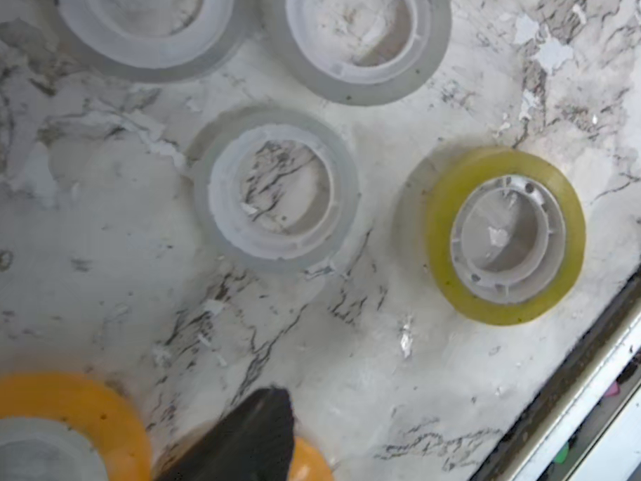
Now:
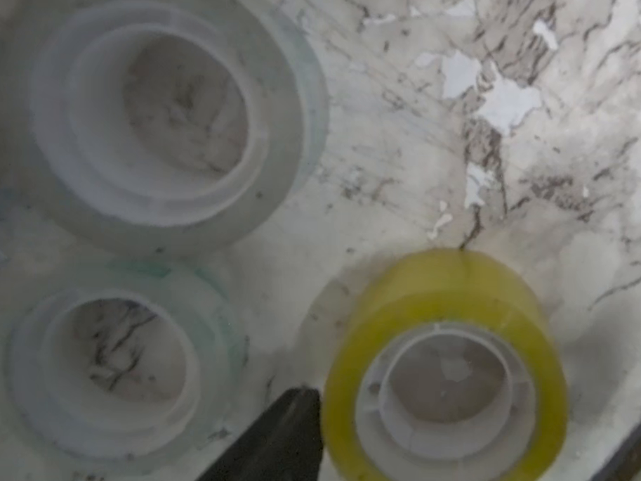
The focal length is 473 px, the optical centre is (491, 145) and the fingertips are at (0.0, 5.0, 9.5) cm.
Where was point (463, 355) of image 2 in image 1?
[505, 227]
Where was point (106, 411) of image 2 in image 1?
[258, 230]
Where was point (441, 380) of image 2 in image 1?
[488, 244]
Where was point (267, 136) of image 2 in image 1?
[426, 36]
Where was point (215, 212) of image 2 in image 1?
[388, 78]
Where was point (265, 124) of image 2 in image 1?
[425, 29]
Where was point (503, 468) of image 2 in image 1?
[537, 291]
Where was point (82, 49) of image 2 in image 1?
out of view
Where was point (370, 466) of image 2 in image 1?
[454, 276]
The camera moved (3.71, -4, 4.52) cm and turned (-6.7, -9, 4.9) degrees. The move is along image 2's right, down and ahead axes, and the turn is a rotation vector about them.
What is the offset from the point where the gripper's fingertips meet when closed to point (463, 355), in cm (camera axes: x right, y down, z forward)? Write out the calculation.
Match in image 1: (505, 227)
Lens distortion: small
Without the rotation = (505, 227) rotated by (6.7, 9, -4.9) degrees = (584, 167)
Disparity in y = 167 - 355 = -188 px
Pixels from centre = 167 - 145 = 22 px
Depth = (focal length * move down - pixels from centre * move ahead) / disparity = (473 * (-4) - 22 * 4.52) / (-188) = (-1892 - 99.44) / (-188) = -1991.44 / (-188) = 10.6 cm
Right of the camera ~ -0.6 cm
Down from the camera ~ 4.4 cm
From the fingertips = (right, down, depth) - fingertips = (-0.6, 4.4, 10.6) - (0.0, 5.0, 9.5) = (-0.6, -0.6, 1.1) cm
Would closing now pinch that exact spot? maybe
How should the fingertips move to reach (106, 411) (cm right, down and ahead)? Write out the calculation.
Match in image 1: (258, 230)
Lens distortion: small
Without the rotation = (258, 230) rotated by (6.7, 9, -4.9) degrees = (352, 185)
Disparity in x = 352 - 106 = 246 px
Pixels from centre = 352 - 491 = -139 px
Depth = (focal length * move right - pixels from centre * move ahead) / disparity = (473 * 3.71 - (-139) * 4.52) / 246 = (1754.83 - (-628.28)) / 246 = 2383.11 / 246 = 9.7 cm
Right of the camera ~ -7.9 cm
Down from the camera ~ 5.1 cm
From the fingertips = (right, down, depth) - fingertips = (-7.9, 5.1, 9.7) - (0.0, 5.0, 9.5) = (-7.9, 0.1, 0.2) cm
Would closing now pinch that exact spot? no
